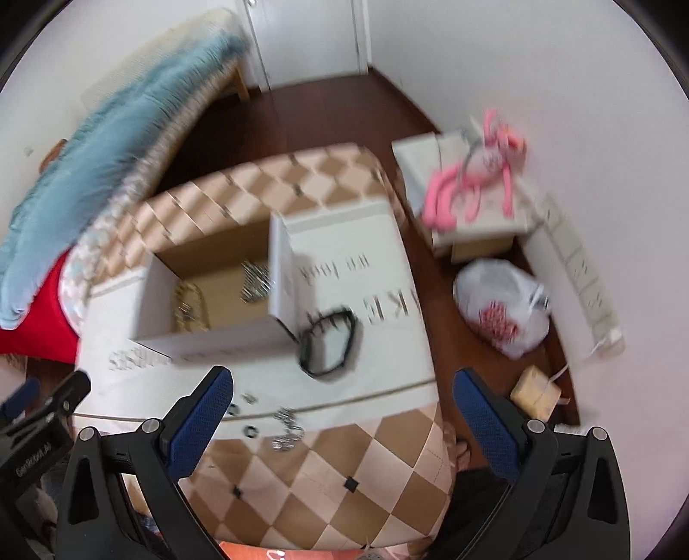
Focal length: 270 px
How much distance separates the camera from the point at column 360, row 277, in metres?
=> 0.307 metres
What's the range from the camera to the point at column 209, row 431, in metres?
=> 0.079 metres
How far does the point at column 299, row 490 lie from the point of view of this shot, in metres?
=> 0.208 metres
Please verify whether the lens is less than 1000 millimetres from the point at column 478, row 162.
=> Yep
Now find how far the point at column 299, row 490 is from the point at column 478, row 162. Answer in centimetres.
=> 83.6 centimetres
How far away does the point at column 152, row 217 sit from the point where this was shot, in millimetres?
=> 414 millimetres
